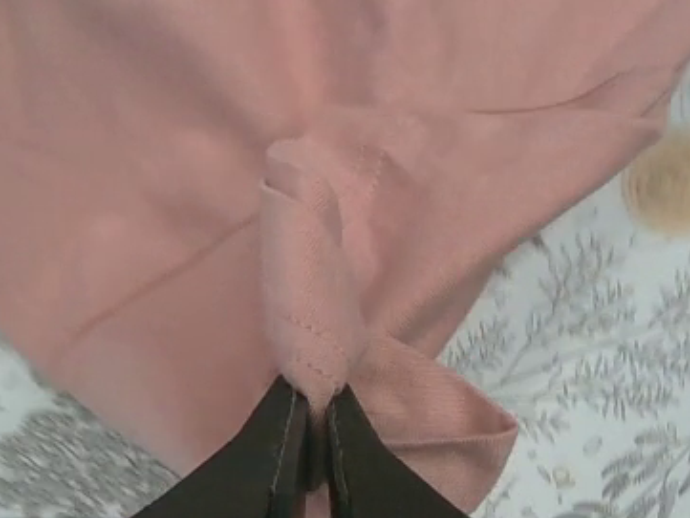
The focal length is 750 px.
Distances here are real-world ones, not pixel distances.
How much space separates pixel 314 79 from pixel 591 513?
0.644 feet

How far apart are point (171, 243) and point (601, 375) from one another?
0.17m

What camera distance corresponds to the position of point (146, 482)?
0.28m

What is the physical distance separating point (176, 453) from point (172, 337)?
3.9 cm

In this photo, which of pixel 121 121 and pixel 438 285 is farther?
pixel 121 121

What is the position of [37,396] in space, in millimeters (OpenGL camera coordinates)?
(-117, -52, -278)

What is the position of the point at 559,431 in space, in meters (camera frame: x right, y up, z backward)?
(0.083, -0.067, -0.291)

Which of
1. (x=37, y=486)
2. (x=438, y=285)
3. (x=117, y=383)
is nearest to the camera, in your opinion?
(x=438, y=285)

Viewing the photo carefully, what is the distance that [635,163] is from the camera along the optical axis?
0.29 m

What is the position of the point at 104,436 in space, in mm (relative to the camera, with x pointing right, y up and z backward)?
(-92, -68, -280)

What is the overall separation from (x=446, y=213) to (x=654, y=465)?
140mm

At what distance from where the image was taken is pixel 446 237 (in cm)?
23.7

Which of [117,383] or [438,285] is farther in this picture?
[117,383]

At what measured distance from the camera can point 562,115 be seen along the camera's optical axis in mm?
265

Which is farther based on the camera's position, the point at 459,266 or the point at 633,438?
the point at 633,438

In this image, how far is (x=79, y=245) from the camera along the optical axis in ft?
0.88

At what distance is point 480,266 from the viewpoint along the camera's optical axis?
0.786ft

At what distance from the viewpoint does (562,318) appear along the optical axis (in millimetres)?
291

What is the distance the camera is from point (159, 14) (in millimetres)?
254

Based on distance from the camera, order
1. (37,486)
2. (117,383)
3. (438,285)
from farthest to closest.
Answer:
(37,486) > (117,383) > (438,285)

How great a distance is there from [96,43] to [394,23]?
10.4 centimetres

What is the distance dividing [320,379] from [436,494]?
5.0 cm

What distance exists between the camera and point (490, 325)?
289mm
